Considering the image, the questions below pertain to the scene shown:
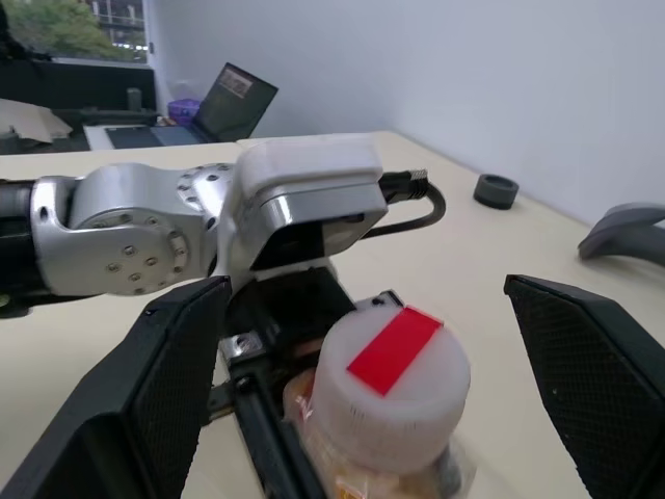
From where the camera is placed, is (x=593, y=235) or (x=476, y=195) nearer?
(x=593, y=235)

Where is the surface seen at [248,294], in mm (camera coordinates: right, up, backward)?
(-30, -17, -153)

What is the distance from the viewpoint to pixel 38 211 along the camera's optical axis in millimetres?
169

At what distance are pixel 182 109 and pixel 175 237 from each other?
928 millimetres

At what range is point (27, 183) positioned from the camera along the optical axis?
7.07 inches

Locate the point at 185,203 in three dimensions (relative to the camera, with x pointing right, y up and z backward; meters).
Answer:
(-0.066, 0.022, -0.189)

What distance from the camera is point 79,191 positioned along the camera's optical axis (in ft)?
0.599

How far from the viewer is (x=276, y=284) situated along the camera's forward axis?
15.6cm

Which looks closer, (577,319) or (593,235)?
(577,319)

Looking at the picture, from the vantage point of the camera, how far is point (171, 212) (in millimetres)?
180

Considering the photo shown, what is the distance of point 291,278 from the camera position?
0.160 metres

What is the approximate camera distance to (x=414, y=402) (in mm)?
99

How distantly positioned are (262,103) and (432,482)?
89.4cm

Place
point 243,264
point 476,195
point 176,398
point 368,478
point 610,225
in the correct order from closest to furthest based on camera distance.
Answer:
point 176,398
point 368,478
point 243,264
point 610,225
point 476,195

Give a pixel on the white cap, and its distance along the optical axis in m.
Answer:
[391,395], 0.100 m

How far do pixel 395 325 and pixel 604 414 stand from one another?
57 millimetres

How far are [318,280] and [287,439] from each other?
6.1 centimetres

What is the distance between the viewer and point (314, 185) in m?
0.118
